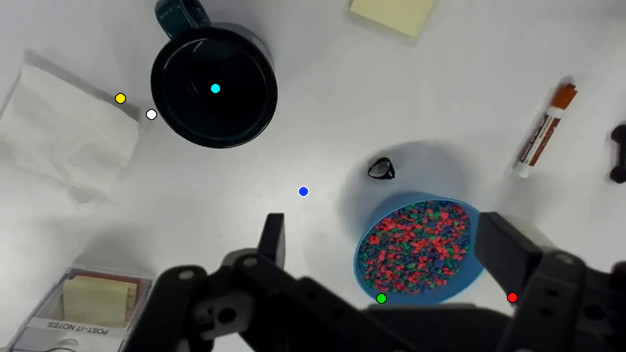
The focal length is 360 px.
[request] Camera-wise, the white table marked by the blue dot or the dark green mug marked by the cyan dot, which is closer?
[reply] The dark green mug
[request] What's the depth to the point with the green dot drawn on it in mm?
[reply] 495 mm
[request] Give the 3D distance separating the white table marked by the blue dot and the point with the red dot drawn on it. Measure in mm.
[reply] 352 mm
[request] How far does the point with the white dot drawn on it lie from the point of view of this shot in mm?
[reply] 405 mm
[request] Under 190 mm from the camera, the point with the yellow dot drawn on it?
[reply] No
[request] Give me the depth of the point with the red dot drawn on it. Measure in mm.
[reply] 133 mm
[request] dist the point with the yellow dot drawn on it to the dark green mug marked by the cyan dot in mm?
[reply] 108 mm
